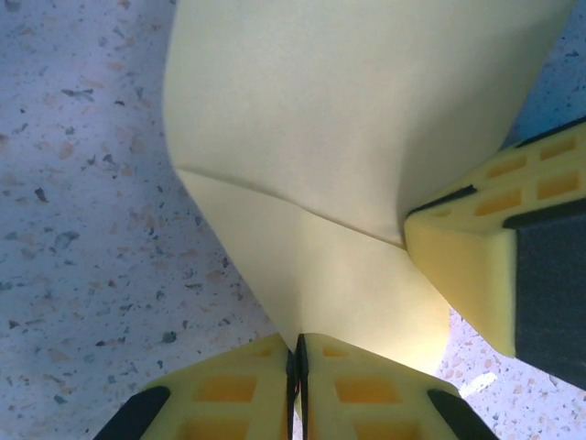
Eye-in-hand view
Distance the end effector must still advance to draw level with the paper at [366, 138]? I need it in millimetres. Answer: about 35 millimetres
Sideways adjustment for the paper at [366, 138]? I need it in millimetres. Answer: right 19 millimetres
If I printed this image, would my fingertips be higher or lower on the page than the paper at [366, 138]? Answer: lower
